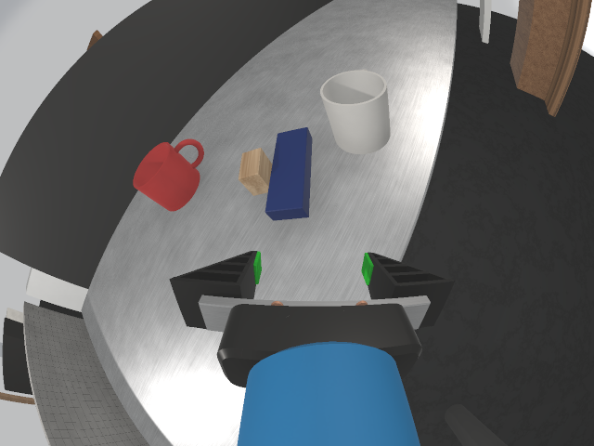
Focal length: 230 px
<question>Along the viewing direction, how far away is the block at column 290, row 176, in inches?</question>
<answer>10.5 inches</answer>
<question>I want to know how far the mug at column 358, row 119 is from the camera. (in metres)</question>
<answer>0.226 metres</answer>
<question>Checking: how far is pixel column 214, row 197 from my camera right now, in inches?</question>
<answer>13.1 inches</answer>
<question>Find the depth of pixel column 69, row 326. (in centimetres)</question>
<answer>31.5 centimetres</answer>
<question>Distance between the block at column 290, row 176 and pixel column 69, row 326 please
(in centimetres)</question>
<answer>60.5 centimetres</answer>
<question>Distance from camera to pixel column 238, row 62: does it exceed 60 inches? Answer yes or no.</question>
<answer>no</answer>
